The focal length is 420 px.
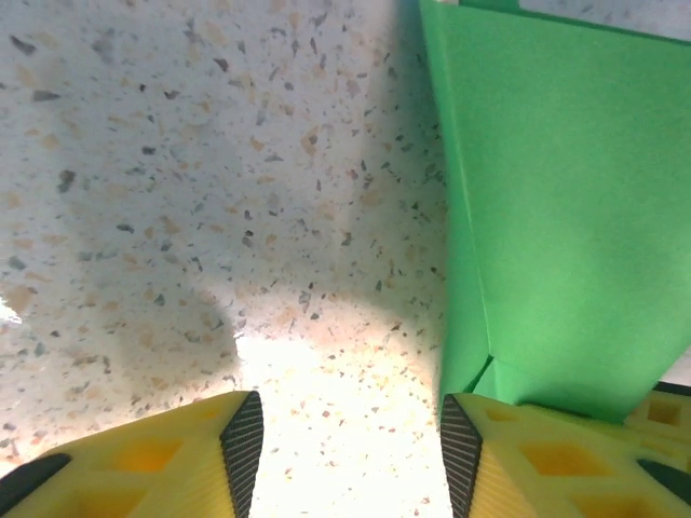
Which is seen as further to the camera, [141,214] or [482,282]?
[482,282]

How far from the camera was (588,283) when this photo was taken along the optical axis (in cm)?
10.9

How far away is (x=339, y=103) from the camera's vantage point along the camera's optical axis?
0.301ft

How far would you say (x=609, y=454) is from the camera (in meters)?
0.063

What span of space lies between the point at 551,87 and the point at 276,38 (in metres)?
0.059

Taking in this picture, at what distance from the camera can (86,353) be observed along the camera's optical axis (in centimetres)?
8.7

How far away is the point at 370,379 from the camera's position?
0.405ft

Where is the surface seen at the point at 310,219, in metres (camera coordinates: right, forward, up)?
(-0.008, 0.098, 0.009)

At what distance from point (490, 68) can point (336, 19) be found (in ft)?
0.113

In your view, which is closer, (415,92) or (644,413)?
(415,92)

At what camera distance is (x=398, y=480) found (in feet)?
0.477

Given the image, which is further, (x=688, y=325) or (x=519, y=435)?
(x=688, y=325)

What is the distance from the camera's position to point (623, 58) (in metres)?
0.085

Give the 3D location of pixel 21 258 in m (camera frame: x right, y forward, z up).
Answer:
(-0.060, 0.077, 0.000)

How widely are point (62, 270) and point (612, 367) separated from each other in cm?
13.8

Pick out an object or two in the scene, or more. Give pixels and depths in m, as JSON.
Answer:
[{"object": "paper", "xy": [561, 216], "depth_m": 0.103}]

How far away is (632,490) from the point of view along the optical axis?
0.055m

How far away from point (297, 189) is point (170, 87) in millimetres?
32
